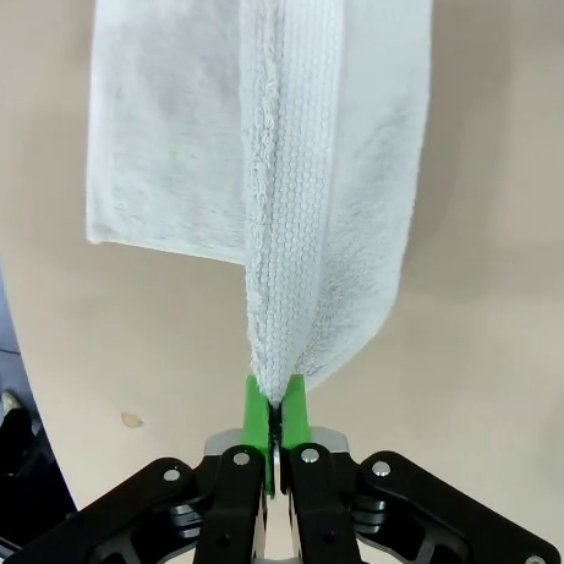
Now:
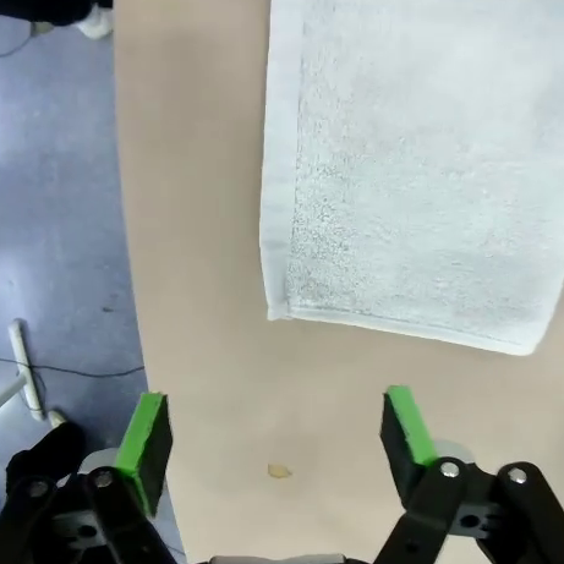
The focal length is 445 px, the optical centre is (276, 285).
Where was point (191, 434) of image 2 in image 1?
[56, 383]
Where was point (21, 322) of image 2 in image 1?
out of view
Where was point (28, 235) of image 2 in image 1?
out of view
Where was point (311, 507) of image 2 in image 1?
hidden
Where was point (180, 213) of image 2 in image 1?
[26, 178]
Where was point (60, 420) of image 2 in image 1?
[13, 403]
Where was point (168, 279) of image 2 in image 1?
[22, 237]
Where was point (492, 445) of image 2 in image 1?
[323, 402]
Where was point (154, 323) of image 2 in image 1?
[16, 277]
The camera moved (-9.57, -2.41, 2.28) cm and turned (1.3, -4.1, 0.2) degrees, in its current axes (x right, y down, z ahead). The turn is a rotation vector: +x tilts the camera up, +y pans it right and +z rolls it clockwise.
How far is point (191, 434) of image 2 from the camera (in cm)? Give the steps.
Match in image 1: (56, 383)
Lens distortion: too large to triangulate
Depth by eye: about 32.8 cm
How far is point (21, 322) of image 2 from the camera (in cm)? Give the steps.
Match in image 1: out of view, so can't triangulate
Depth by eye: about 159.2 cm
